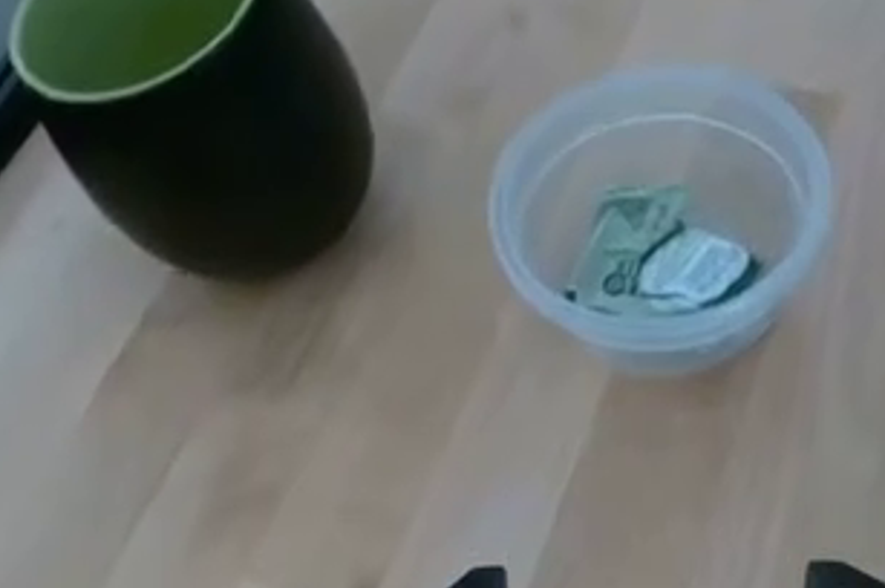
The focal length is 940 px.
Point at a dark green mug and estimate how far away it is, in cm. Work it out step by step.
Position in the image: (246, 185)
Endpoints: (80, 177), (319, 17)
Apparent span = √((319 - 80)² + (177 - 17)²) = 288 px
Real span ≈ 9.3 cm
Depth = focal length × real span / apparent span = 940 × 9.3 / 288 = 30.4 cm
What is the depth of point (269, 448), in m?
0.331
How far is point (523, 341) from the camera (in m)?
0.336
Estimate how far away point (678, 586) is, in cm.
28.6
